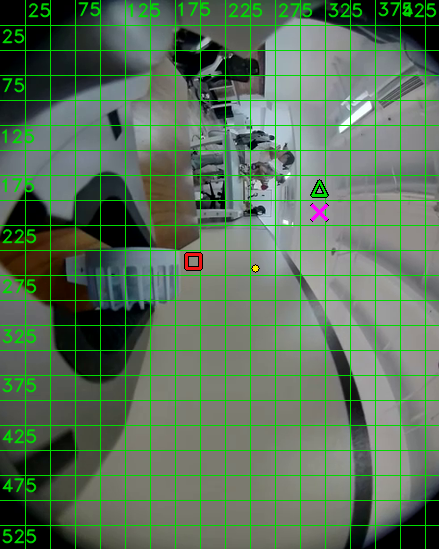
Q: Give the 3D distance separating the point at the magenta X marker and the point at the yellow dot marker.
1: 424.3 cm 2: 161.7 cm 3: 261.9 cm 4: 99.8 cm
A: 1
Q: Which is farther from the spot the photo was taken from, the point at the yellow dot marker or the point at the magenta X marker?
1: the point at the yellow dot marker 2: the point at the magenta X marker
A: 2
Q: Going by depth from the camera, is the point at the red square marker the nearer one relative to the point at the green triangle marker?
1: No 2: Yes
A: 2
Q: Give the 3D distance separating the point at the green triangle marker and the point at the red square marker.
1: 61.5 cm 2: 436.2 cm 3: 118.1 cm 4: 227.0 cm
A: 2
